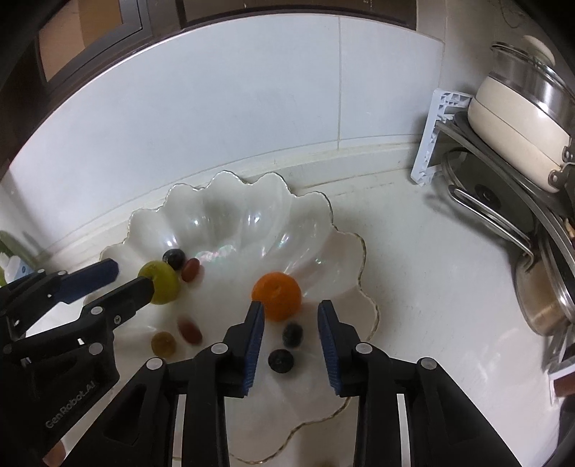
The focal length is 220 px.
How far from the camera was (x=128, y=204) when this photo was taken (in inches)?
10.16

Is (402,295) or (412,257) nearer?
(402,295)

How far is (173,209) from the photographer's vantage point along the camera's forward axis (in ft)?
0.796

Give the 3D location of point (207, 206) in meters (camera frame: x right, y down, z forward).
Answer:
(-0.101, -0.049, 0.252)

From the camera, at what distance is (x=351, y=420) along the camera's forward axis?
0.149 meters

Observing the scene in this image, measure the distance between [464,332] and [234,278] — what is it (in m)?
0.270

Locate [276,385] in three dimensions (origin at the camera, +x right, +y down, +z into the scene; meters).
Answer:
(-0.013, 0.120, 0.165)

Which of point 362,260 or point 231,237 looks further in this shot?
point 231,237

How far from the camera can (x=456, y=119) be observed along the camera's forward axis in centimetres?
19.9

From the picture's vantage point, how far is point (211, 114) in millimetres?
211

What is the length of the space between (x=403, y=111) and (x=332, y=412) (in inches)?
14.88

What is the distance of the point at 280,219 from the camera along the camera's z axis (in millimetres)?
237

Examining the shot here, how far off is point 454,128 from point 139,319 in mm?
449

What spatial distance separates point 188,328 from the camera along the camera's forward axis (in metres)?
0.200

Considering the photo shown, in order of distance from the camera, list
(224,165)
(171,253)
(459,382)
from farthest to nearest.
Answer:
1. (224,165)
2. (171,253)
3. (459,382)

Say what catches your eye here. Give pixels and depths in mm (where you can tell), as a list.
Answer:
- blurred red fruit (189, 331): 199 mm
- white scalloped bowl (230, 178): 245 mm
- cream lidded pot (518, 119)
- small yellow-brown fruit (164, 343): 177 mm
- blurred dark fruit (293, 334): 187 mm
- green fruit (162, 282): 196 mm

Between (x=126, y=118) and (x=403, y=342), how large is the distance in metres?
0.388

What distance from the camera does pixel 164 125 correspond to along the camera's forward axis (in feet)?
0.651
